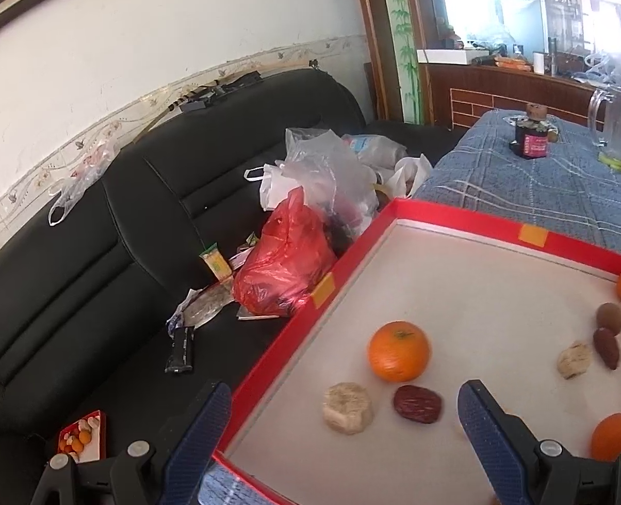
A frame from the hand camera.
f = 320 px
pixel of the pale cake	347,408
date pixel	417,405
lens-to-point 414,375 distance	15.2 centimetres.
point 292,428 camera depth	15.4 centimetres.
